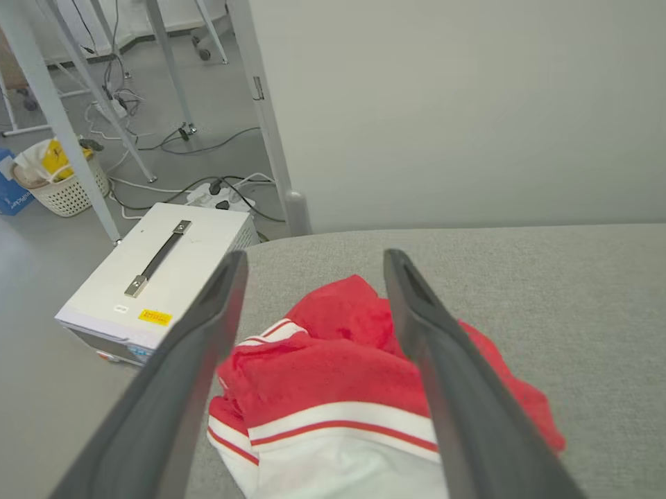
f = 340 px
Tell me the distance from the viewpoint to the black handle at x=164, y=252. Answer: around 66.5 cm
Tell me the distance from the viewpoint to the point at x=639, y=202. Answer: around 55.9 cm
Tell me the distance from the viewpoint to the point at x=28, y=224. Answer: around 111.0 cm
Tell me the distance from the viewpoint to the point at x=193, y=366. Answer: around 6.6 cm
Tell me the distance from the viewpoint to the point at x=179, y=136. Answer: around 140.0 cm
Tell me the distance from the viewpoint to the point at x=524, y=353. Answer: around 26.8 cm
